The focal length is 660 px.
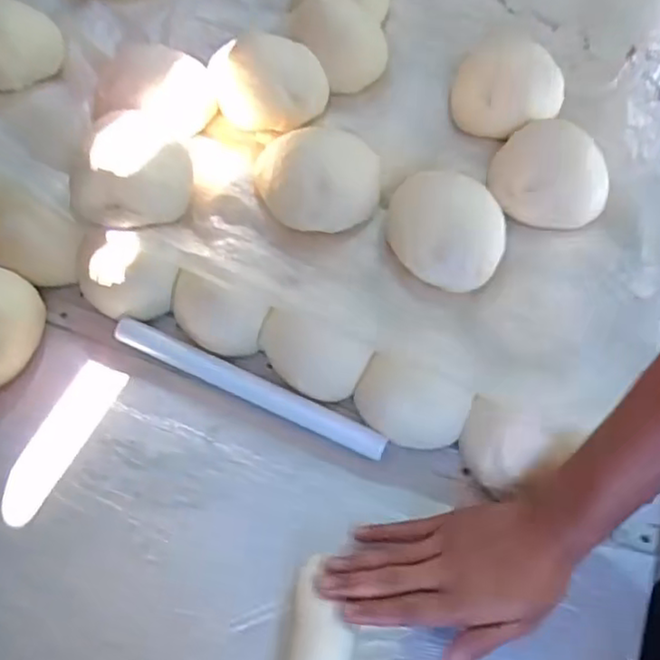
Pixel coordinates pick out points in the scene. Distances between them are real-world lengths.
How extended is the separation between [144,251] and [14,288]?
128 millimetres

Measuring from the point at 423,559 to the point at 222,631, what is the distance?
0.503ft

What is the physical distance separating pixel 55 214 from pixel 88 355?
12.3 cm

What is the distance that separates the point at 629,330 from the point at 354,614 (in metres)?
0.330

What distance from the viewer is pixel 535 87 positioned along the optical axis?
66.7 cm

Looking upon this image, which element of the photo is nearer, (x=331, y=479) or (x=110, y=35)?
(x=331, y=479)

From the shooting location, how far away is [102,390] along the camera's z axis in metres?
0.564

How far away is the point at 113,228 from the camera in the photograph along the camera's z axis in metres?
0.577

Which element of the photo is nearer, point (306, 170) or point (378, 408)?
point (378, 408)

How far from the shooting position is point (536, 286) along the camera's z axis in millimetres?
553

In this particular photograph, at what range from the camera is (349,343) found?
1.725 ft

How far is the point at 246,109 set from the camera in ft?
2.122

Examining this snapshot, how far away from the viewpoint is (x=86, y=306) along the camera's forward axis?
60.5 centimetres

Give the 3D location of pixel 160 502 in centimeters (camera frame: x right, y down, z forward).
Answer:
(-13.2, 13.5, 51.5)

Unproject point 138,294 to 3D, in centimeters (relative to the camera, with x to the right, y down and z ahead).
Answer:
(-16.3, -2.9, 57.2)

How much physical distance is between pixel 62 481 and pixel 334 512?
21.6cm

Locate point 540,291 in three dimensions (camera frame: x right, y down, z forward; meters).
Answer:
(0.177, -0.032, 0.551)

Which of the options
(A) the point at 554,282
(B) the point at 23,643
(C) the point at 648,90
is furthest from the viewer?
(C) the point at 648,90

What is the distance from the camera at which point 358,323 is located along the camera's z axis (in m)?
0.525

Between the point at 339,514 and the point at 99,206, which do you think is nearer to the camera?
the point at 339,514

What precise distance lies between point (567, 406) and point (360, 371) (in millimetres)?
169

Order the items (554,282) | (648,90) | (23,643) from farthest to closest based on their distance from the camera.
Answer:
(648,90), (554,282), (23,643)

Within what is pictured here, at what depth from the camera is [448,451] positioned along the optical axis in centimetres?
53.6
